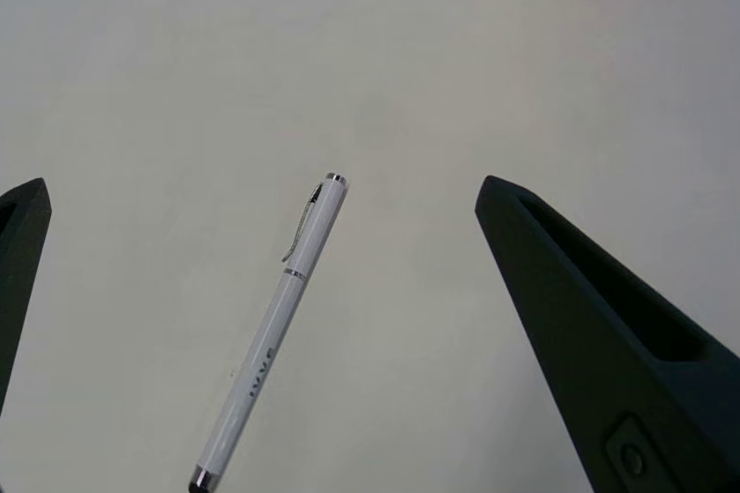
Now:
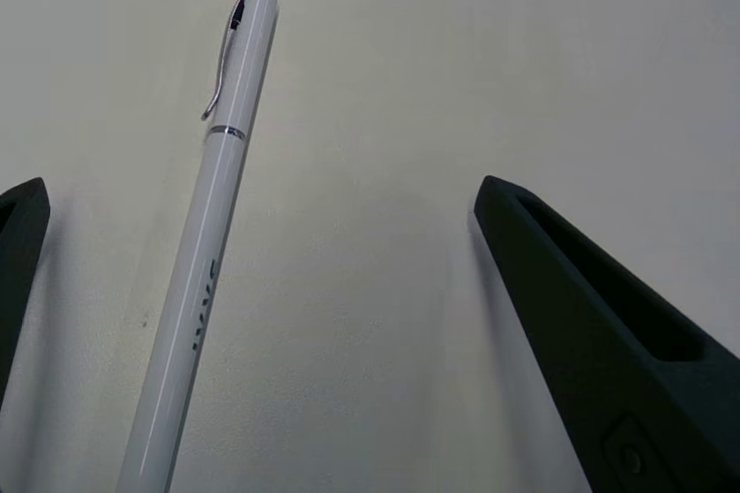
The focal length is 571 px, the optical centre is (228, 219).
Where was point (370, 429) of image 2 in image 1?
[340, 463]
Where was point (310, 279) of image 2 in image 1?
[327, 368]
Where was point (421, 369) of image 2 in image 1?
[378, 436]
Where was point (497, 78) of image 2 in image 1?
[486, 255]
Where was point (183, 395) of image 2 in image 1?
[243, 418]
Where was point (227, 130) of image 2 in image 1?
[296, 270]
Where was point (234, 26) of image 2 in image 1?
[315, 201]
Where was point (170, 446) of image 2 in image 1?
[231, 443]
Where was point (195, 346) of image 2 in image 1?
[254, 393]
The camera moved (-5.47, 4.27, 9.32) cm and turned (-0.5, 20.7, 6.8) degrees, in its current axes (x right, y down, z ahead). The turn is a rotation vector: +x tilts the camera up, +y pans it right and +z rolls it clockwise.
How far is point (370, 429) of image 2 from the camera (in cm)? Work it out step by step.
In image 1: (340, 463)
Lens distortion: small
Without the rotation = (340, 463) rotated by (0.5, -20.7, -6.8) degrees = (159, 451)
Parallax in x = 159 - 370 = -211 px
Pixels from centre = 159 - 228 = -69 px
Depth = (focal length * move right - pixels from centre * move ahead) / parallax = (571 * (-5.47) - (-69) * 9.32) / (-211) = (-3123.37 - (-643.08)) / (-211) = -2480.29 / (-211) = 11.8 cm
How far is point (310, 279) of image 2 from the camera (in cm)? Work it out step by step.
In image 1: (327, 368)
Lens distortion: small
Without the rotation = (327, 368) rotated by (0.5, -20.7, -6.8) degrees = (136, 362)
Parallax in x = 136 - 310 = -174 px
Pixels from centre = 136 - 228 = -92 px
Depth = (focal length * move right - pixels from centre * move ahead) / parallax = (571 * (-5.47) - (-92) * 9.32) / (-174) = (-3123.37 - (-857.44)) / (-174) = -2265.93 / (-174) = 13.0 cm
